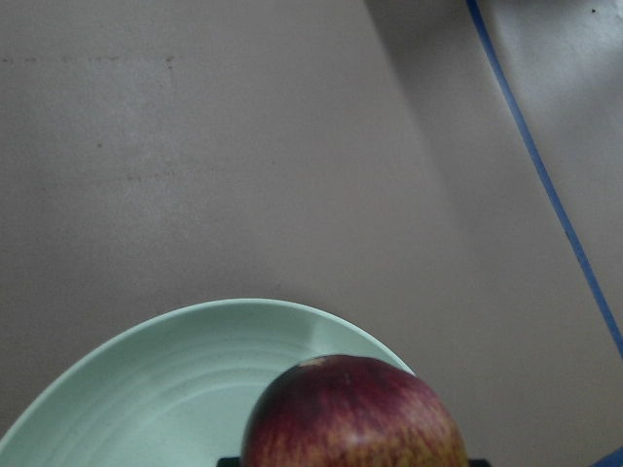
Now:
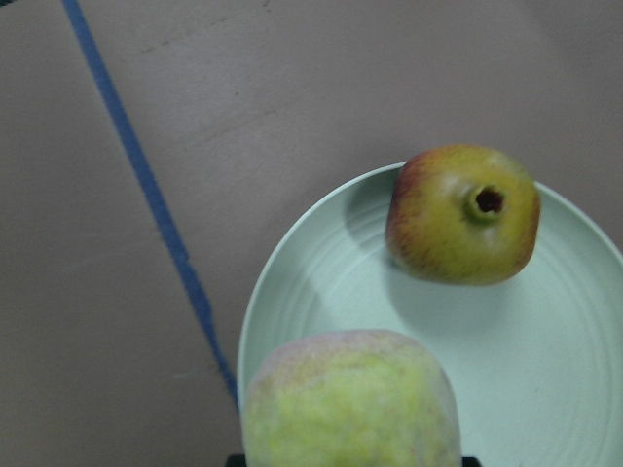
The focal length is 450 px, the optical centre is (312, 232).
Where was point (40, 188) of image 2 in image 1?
out of view
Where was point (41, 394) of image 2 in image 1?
out of view
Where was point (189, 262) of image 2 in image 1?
out of view
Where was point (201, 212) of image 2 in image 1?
out of view
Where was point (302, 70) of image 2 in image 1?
[187, 143]
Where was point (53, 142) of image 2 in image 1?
out of view
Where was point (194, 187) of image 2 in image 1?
[0, 242]
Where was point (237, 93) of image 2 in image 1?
[100, 145]
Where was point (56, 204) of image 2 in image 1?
out of view
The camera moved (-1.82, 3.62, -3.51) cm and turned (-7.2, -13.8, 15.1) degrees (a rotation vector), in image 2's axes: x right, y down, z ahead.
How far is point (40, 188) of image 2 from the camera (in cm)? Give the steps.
Match in image 1: out of view, so can't triangulate
Estimated depth ≈ 27.9 cm
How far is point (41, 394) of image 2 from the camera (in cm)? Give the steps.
Match in image 1: out of view, so can't triangulate
Estimated depth ≈ 24.9 cm
